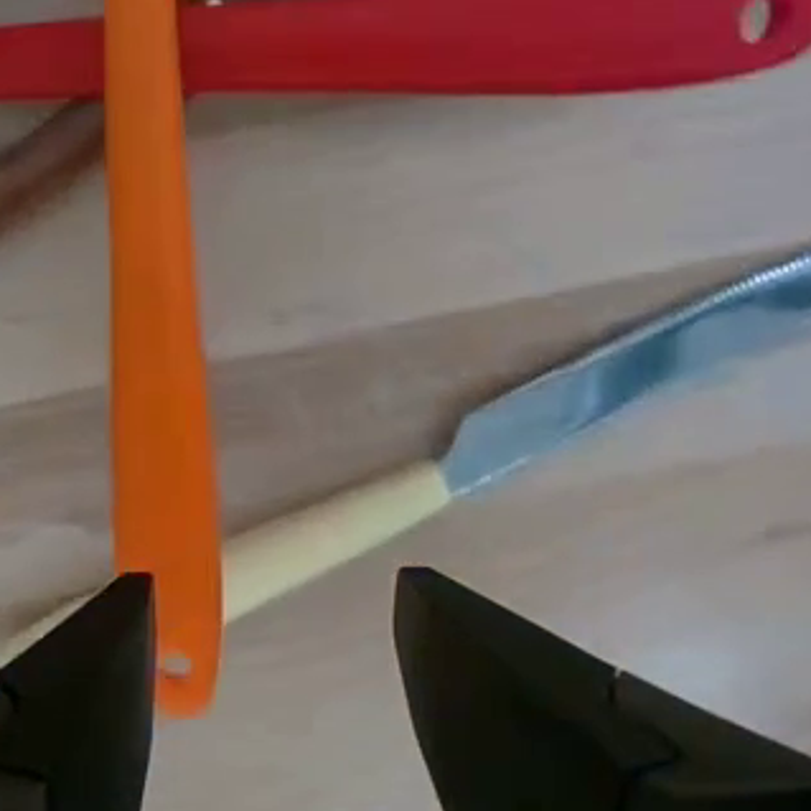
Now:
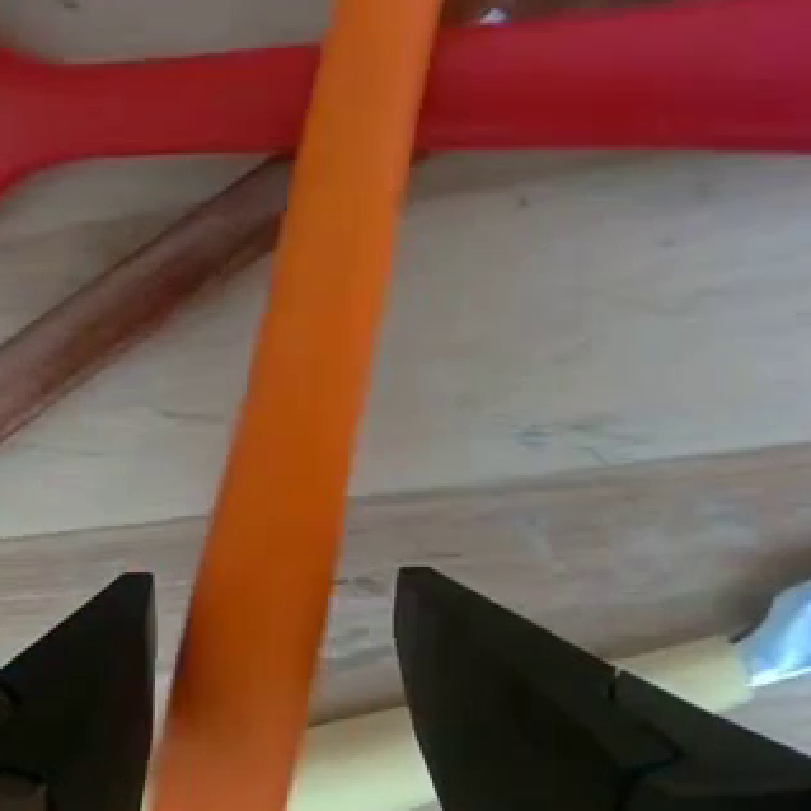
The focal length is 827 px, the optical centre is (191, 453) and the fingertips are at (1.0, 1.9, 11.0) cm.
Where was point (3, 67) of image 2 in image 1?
out of view
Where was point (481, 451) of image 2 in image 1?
[243, 331]
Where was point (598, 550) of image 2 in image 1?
[334, 402]
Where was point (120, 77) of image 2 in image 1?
out of view
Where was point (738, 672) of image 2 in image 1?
[442, 484]
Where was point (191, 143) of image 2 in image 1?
[11, 92]
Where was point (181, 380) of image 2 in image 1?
[14, 287]
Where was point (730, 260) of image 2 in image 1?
[399, 178]
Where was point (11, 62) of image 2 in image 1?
out of view
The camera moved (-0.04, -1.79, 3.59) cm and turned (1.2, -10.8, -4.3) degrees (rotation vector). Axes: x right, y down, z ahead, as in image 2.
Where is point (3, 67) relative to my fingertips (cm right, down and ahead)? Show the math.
In image 1: out of view, so can't triangulate
Depth ~ 9.7 cm
Right of the camera = (x - centre x) * depth / focal length = (3 - 191) * 9.7 / 827 = -2.2 cm
Down from the camera = (y - centre y) * depth / focal length = (67 - 453) * 9.7 / 827 = -4.5 cm
Offset = (right, down, depth) - fingertips = (-2.2, -4.5, 9.7) - (1.0, 1.9, 11.0) = (-3.2, -6.4, -1.3) cm
Is that point where the fingertips would close? no
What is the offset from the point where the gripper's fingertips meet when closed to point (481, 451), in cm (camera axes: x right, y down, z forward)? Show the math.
In image 1: (243, 331)
Lens distortion: small
Without the rotation = (243, 331) rotated by (-1.2, 10.8, 4.3) degrees = (412, 355)
Shift in y = 355 - 451 = -96 px
Pixels from centre = 355 - 453 = -98 px
Depth = (focal length * move down - pixels from centre * move ahead) / shift = (827 * (-1.79) - (-98) * 3.59) / (-96) = (-1480.33 - (-351.82)) / (-96) = -1128.51 / (-96) = 11.8 cm
Right of the camera = (x - centre x) * depth / focal length = (481 - 191) * 11.8 / 827 = 4.1 cm
Down from the camera = (y - centre y) * depth / focal length = (451 - 453) * 11.8 / 827 = 0.0 cm
Offset = (right, down, depth) - fingertips = (4.1, 0.0, 11.8) - (1.0, 1.9, 11.0) = (3.1, -1.9, 0.8) cm
Is that point where the fingertips would close? maybe
